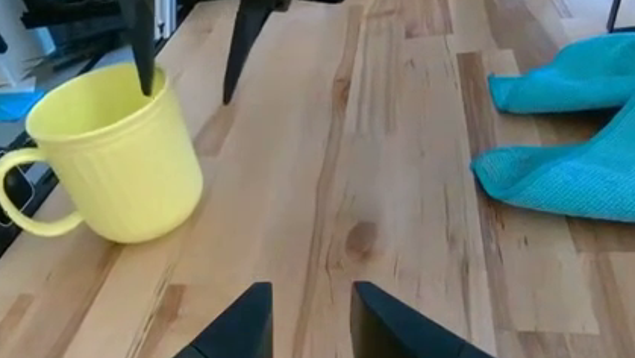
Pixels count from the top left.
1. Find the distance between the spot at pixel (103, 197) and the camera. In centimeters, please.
27.1 cm.
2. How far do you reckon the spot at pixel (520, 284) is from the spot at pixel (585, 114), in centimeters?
15.4 cm.
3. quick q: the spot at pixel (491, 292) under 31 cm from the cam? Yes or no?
Yes.
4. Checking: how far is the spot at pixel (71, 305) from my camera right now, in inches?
10.9 in.
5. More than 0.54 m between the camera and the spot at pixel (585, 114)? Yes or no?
No.
